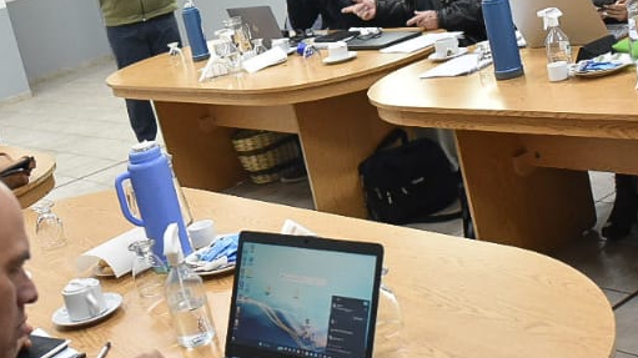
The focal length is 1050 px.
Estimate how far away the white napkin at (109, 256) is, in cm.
234.4
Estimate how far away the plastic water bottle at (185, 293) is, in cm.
189.6
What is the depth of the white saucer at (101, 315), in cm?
207.0
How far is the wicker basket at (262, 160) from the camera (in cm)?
531.2
